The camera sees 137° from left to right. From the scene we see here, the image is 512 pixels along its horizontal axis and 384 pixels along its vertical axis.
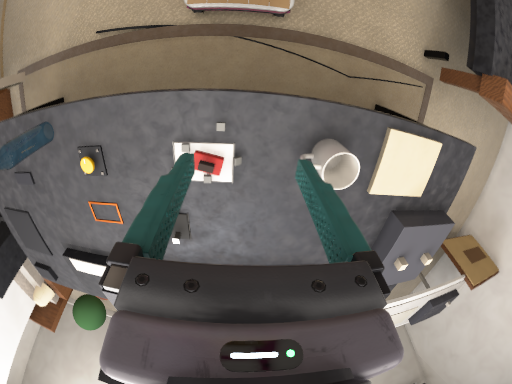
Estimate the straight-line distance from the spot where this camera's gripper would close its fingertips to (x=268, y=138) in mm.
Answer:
332

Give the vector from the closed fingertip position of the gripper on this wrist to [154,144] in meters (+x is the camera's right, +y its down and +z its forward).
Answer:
(-0.237, -0.093, 0.301)

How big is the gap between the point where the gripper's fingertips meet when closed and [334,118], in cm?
38.1

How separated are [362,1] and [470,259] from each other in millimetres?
2564

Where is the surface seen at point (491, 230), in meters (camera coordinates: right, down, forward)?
(2.860, 0.468, 1.427)

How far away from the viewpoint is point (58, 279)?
81.6 centimetres

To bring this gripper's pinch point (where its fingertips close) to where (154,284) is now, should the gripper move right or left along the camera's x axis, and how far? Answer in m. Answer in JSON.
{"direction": "left", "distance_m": 0.021}

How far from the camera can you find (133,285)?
0.05m

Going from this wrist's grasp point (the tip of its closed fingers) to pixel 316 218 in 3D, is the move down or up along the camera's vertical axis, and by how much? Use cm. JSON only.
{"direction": "down", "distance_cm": 3.7}

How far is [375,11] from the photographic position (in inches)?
31.57

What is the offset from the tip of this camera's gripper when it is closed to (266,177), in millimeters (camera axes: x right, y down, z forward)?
(34, -15, 370)

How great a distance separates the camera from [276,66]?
3.274 ft

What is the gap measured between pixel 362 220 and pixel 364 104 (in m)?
0.85

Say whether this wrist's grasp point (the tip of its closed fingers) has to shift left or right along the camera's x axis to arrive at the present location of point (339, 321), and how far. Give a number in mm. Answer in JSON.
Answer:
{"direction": "right", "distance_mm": 30}

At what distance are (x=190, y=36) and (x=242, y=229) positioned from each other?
39.33 inches

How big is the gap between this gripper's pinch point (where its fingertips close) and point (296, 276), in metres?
0.12

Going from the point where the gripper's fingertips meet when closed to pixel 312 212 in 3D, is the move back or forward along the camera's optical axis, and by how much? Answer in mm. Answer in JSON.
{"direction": "back", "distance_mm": 37}

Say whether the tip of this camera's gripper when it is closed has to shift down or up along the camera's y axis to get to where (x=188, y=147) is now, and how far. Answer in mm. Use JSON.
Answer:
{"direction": "up", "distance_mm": 80}

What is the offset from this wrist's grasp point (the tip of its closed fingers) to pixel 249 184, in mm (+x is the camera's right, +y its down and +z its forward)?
(-9, 2, 378)

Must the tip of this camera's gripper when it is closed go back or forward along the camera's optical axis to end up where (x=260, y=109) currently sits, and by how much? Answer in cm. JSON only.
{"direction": "forward", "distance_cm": 27.6}
